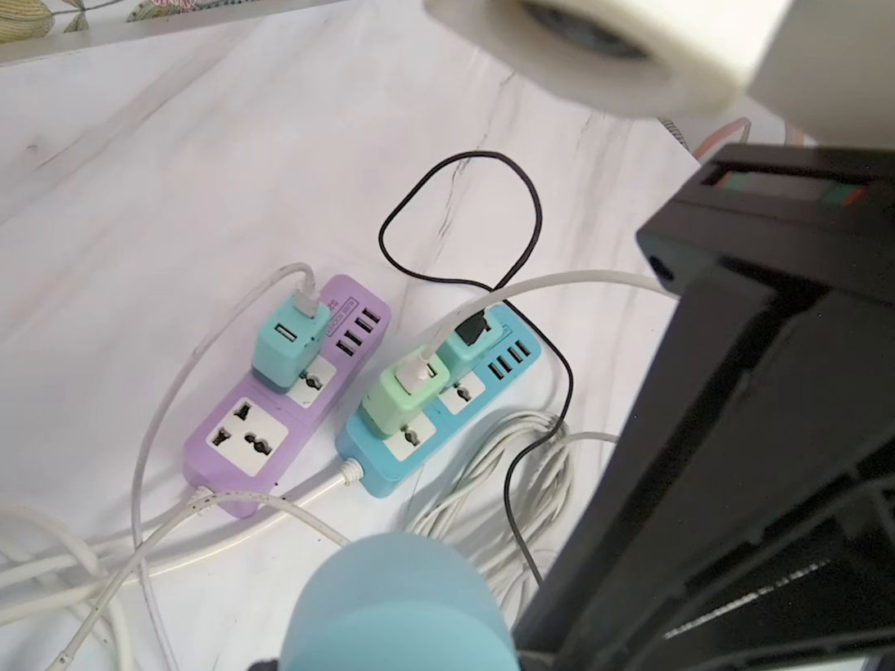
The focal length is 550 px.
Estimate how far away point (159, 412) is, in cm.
32.8
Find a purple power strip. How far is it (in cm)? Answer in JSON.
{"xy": [243, 445], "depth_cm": 30.7}
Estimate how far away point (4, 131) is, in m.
0.383
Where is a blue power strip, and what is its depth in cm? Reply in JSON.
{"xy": [396, 455], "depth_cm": 33.1}
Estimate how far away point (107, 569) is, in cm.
28.7
